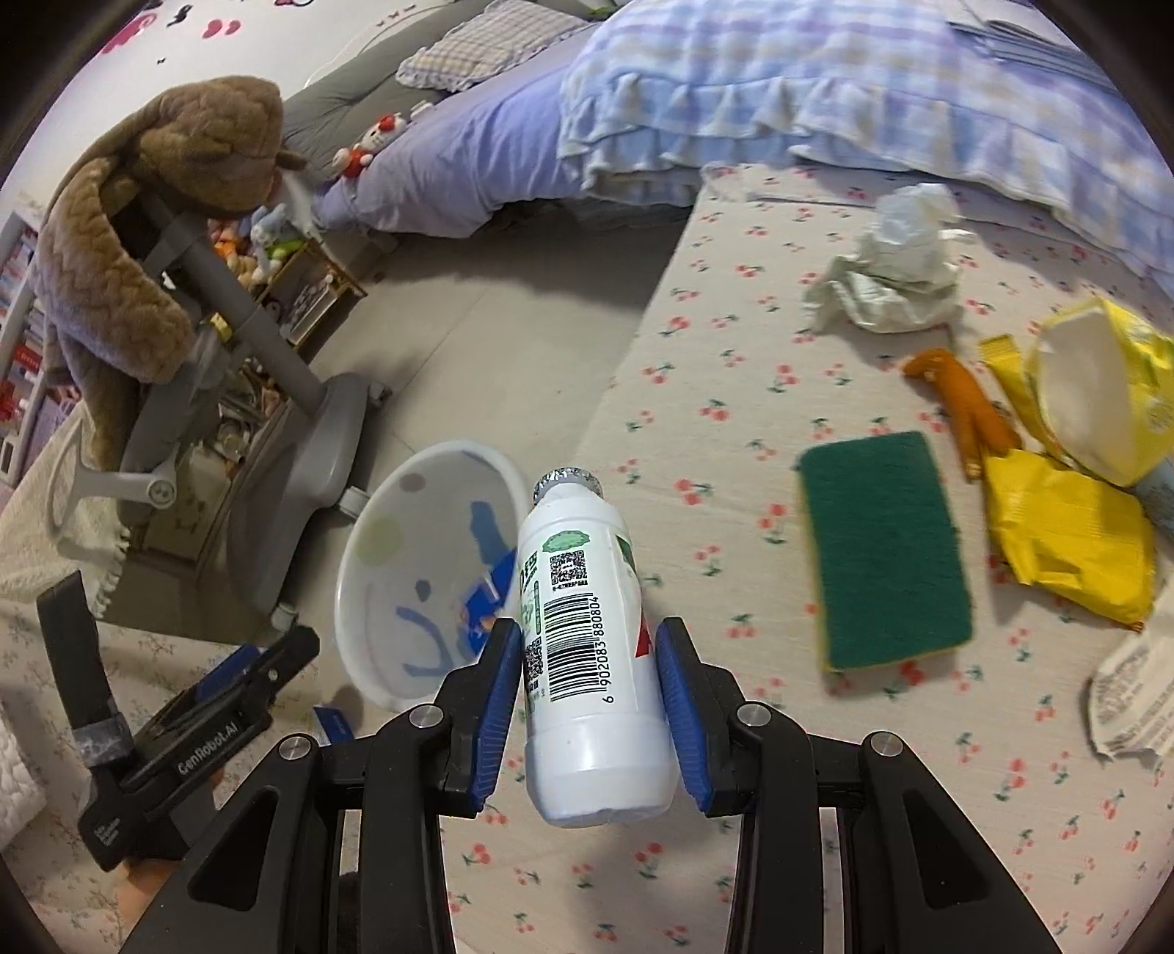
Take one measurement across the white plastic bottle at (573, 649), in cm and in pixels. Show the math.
Real span ≈ 3.2 cm
Endpoints: (525, 659), (648, 634)
Span in pixels = √((648 − 525)² + (659 − 634)²) = 126 px
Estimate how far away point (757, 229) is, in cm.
25.5
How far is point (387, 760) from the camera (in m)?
0.062
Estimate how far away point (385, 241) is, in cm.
138.7
